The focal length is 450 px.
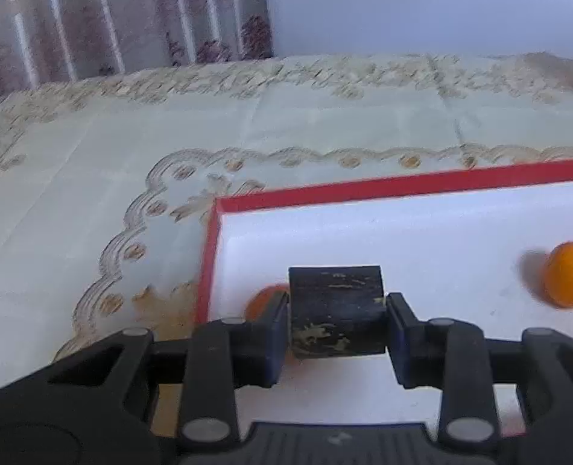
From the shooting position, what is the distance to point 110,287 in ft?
1.00

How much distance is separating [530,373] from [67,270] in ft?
1.07

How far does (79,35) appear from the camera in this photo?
82.4cm

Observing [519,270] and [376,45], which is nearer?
[519,270]

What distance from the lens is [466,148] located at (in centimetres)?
38.3

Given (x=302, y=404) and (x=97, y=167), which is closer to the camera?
(x=302, y=404)

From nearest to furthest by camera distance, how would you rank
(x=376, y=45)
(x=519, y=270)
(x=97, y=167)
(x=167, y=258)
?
(x=519, y=270), (x=167, y=258), (x=97, y=167), (x=376, y=45)

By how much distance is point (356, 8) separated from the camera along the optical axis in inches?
42.36

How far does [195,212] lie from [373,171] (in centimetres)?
15.0

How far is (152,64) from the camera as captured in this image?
95.3cm

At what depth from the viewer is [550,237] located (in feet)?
0.94

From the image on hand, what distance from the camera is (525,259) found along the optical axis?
27.6 centimetres

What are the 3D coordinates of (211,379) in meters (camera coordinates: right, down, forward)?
(-0.014, 0.027, 0.080)

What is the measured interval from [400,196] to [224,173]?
160 millimetres

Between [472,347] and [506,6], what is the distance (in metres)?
1.11

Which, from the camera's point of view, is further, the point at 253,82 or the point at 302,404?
the point at 253,82

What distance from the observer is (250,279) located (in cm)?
29.4

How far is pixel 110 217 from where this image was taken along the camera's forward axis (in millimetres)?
364

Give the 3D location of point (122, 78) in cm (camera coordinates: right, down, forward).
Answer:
(-24.4, -21.9, 60.0)

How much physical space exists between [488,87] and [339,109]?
189 mm

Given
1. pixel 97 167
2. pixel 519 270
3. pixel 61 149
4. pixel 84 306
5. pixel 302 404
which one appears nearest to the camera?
pixel 302 404

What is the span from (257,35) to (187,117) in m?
0.90

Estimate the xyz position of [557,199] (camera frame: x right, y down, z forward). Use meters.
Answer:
(0.211, -0.023, 0.306)
